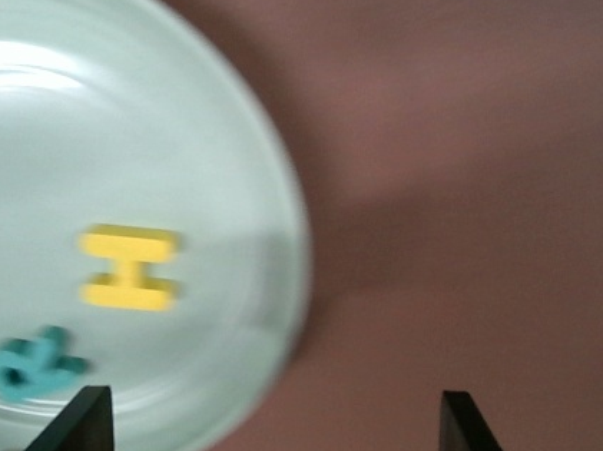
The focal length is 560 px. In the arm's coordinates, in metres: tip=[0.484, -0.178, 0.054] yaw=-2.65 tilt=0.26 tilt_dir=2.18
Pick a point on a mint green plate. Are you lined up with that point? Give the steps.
Mint green plate: pixel (36, 102)
Where the gripper would land: (280, 353)
Error right in the picture ≈ -0.080 m
Error up in the picture ≈ 0.086 m
Picture right, in the arm's axes = (cos(yaw), sin(yaw)) = (cos(-2.65), sin(-2.65)) = (-0.882, -0.472)
Picture up, in the arm's axes = (-sin(yaw), cos(yaw)) = (0.472, -0.882)
Move = error right × picture right + error up × picture up = -0.080 × (-0.882, -0.472) + 0.086 × (0.472, -0.882) = (0.111, -0.038) m
New position = tip + move = (0.484, -0.178) + (0.111, -0.038) = (0.595, -0.216) m
Length of the move = √(0.111² + (-0.038)²) = 0.117 m
Lined up (within 0.02 m)? 0.117 ≥ 0.02, so no
